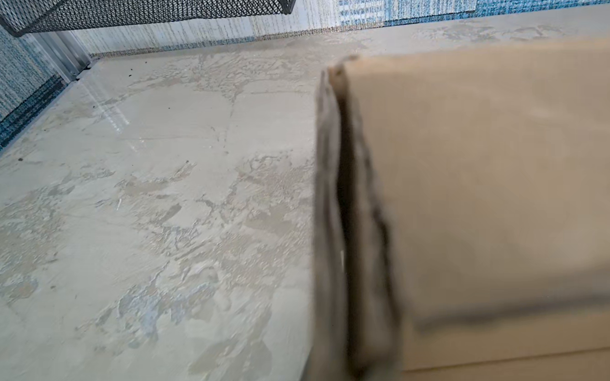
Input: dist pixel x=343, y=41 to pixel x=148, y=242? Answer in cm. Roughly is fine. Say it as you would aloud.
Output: Thirty-one centimetres.
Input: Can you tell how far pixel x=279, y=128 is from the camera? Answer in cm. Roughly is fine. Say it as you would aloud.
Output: Thirty-one centimetres.
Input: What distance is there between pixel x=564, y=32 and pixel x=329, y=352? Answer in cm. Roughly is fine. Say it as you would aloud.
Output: Forty-four centimetres.
